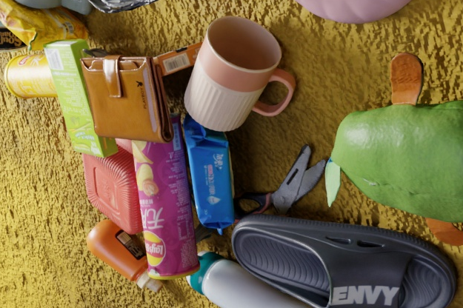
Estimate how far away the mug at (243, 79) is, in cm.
76.1
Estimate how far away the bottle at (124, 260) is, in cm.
113.0
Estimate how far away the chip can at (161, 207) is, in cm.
89.4
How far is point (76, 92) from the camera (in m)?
0.896
